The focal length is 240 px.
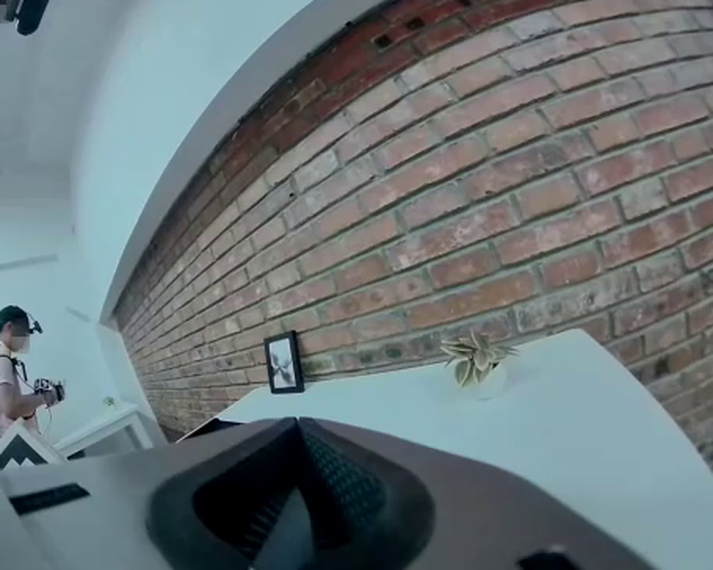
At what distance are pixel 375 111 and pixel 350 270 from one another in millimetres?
314

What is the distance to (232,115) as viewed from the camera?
452mm

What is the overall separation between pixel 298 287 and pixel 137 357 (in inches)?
63.91

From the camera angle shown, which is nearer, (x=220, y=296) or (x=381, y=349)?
(x=381, y=349)

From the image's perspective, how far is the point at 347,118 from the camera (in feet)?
1.420

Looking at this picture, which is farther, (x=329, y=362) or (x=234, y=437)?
(x=329, y=362)

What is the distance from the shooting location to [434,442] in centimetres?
24.0

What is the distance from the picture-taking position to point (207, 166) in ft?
1.949

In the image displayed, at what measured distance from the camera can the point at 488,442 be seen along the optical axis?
8.28 inches

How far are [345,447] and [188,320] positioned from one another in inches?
37.52

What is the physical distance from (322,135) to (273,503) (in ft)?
1.848

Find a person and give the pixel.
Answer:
[5, 378]

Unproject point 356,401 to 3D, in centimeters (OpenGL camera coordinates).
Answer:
(0.6, -21.2, -40.7)

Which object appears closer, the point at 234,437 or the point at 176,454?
the point at 176,454

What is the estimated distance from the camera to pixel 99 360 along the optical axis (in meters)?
1.105

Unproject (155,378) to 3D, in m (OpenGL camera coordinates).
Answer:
(-1.232, -0.580, -1.069)

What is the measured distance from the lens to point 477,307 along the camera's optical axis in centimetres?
40.6

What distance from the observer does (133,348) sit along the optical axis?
1175 millimetres
